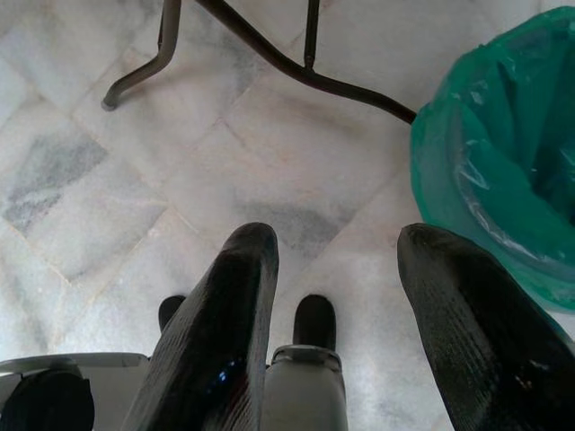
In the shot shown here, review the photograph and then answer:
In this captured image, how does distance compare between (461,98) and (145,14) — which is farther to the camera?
(145,14)

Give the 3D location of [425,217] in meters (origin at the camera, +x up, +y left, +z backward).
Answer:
(-0.004, -0.162, -0.426)

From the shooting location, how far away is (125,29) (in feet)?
2.53

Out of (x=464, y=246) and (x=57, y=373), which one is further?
(x=57, y=373)

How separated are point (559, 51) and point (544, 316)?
43.2 cm

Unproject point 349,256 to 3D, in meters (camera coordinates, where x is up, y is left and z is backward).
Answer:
(-0.074, -0.109, -0.636)

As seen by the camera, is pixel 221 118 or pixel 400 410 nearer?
pixel 400 410

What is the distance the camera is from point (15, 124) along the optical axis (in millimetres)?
780

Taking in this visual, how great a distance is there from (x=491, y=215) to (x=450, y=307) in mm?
319

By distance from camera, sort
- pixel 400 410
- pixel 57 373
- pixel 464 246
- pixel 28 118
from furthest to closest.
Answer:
pixel 28 118
pixel 400 410
pixel 57 373
pixel 464 246

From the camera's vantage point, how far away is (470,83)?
368mm

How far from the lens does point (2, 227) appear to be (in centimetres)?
74.4

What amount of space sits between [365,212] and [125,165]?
0.48 m

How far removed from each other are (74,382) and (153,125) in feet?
1.80

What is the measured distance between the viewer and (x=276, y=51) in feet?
1.63

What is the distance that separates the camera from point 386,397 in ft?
1.96

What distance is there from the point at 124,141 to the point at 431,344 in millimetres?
762

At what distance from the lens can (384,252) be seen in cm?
62.8

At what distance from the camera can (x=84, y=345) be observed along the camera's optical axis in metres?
0.68

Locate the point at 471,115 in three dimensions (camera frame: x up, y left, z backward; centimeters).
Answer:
(9.8, -18.2, -35.8)

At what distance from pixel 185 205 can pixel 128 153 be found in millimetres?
166

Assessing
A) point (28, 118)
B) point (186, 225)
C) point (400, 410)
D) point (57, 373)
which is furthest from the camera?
point (28, 118)

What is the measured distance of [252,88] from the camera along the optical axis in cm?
70.1
